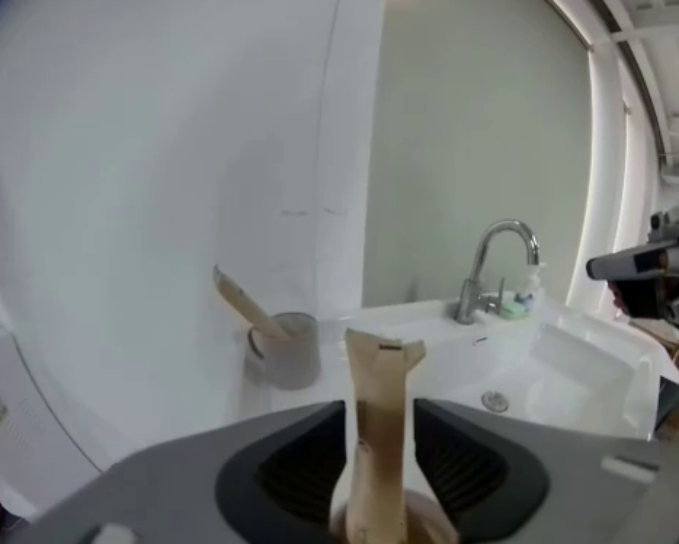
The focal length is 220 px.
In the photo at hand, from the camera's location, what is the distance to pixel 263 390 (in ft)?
0.940

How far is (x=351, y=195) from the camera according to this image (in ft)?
1.301

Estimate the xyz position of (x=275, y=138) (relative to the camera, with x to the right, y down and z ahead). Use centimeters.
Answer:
(-11.2, -22.2, 34.7)

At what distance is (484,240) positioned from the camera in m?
0.408

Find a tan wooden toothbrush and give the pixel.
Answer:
(380, 364)

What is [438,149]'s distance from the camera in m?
0.561

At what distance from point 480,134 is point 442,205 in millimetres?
299

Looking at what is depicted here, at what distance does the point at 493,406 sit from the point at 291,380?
44.0 cm

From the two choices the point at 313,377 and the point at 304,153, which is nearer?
the point at 313,377

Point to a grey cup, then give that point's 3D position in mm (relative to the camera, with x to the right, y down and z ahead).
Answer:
(294,348), at (-63, 102, 288)

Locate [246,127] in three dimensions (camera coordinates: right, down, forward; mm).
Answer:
(-159, -239, 332)

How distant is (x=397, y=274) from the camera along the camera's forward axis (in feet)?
2.040

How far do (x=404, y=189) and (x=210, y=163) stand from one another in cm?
45.6

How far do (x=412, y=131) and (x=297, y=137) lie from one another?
0.356m

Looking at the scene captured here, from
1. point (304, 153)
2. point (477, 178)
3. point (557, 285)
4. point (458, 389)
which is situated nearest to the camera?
point (304, 153)

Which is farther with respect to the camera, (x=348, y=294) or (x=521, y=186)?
(x=521, y=186)

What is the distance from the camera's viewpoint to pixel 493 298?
42.6cm

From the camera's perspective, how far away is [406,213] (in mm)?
585

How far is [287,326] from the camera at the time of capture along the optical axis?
31.2 centimetres
